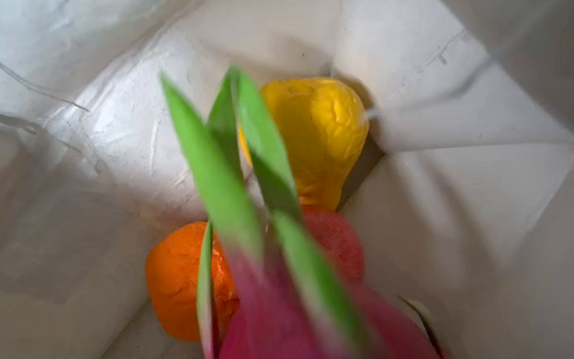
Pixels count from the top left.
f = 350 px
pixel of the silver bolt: Not in view
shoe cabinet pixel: Shoe cabinet not found
